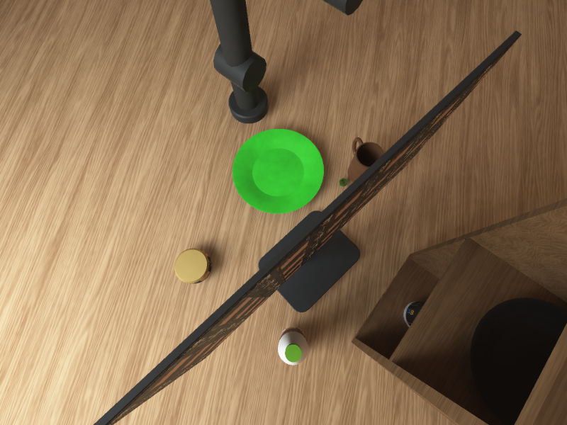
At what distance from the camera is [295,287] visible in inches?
29.48

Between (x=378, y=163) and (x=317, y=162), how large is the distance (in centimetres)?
51.9

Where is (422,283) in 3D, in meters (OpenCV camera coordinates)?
(0.335, 0.172, 0.741)

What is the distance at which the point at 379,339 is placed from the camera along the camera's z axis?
0.710 meters

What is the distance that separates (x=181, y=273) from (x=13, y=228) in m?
0.490

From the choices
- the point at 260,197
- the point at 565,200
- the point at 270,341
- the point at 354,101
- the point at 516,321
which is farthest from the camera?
the point at 354,101

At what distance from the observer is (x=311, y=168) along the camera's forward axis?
0.830m

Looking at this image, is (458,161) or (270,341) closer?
(270,341)

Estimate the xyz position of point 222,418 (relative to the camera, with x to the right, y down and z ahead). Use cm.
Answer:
(-13.7, 46.3, 68.7)

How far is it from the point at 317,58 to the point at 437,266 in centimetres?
68.6

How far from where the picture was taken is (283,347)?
58.7cm

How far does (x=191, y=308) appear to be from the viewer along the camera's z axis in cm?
75.1

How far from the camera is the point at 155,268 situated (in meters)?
0.780

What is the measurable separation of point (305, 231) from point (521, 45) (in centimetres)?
107.8

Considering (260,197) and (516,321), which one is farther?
(260,197)

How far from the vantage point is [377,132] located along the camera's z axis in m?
0.864

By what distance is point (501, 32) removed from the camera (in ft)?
3.098
